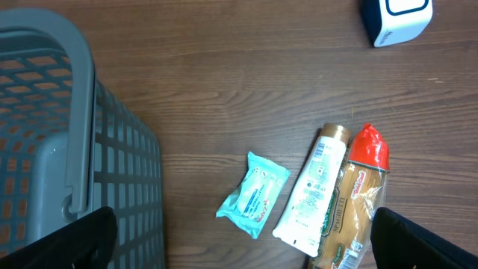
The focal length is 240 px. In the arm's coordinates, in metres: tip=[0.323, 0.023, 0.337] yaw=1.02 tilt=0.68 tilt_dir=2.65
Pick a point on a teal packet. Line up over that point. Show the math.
Teal packet: pixel (246, 206)
Where the gripper would land: (247, 198)
Gap right in the image ≈ -0.001 m
Gap up in the image ≈ -0.014 m
Image right, in the arm's axes = (cos(yaw), sin(yaw)) = (cos(1.02), sin(1.02)) = (0.523, 0.852)
Image up, in the arm's axes = (-sin(yaw), cos(yaw)) = (-0.852, 0.523)
Move = gap right × image right + gap up × image up = -0.001 × (0.523, 0.852) + (-0.014) × (-0.852, 0.523) = (0.011, -0.008) m
Target = tip + move = (0.323, 0.023) + (0.011, -0.008) = (0.334, 0.015) m
Distance to move = √(0.011² + (-0.008)²) = 0.014 m
Lined up to begin with (within 0.02 m)? 0.014 < 0.02, so yes
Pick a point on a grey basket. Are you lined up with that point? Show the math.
Grey basket: pixel (80, 164)
Where the gripper would land: (247, 198)
Gap right in the image ≈ -0.115 m
Gap up in the image ≈ 0.028 m
Image right, in the arm's axes = (cos(yaw), sin(yaw)) = (cos(1.02), sin(1.02)) = (0.523, 0.852)
Image up, in the arm's axes = (-sin(yaw), cos(yaw)) = (-0.852, 0.523)
Move = gap right × image right + gap up × image up = -0.115 × (0.523, 0.852) + 0.028 × (-0.852, 0.523) = (-0.084, -0.083) m
Target = tip + move = (0.323, 0.023) + (-0.084, -0.083) = (0.239, -0.060) m
Distance to move = √((-0.084)² + (-0.083)²) = 0.118 m
Lined up (within 0.02 m)? 0.118 ≥ 0.02, so no
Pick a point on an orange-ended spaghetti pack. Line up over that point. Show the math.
Orange-ended spaghetti pack: pixel (359, 190)
Where the gripper would land: (247, 198)
Gap right in the image ≈ 0.174 m
Gap up in the image ≈ 0.013 m
Image right, in the arm's axes = (cos(yaw), sin(yaw)) = (cos(1.02), sin(1.02)) = (0.523, 0.852)
Image up, in the arm's axes = (-sin(yaw), cos(yaw)) = (-0.852, 0.523)
Move = gap right × image right + gap up × image up = 0.174 × (0.523, 0.852) + 0.013 × (-0.852, 0.523) = (0.080, 0.155) m
Target = tip + move = (0.323, 0.023) + (0.080, 0.155) = (0.403, 0.178) m
Distance to move = √(0.080² + 0.155²) = 0.174 m
Lined up to begin with (within 0.02 m)? 0.174 ≥ 0.02, so no
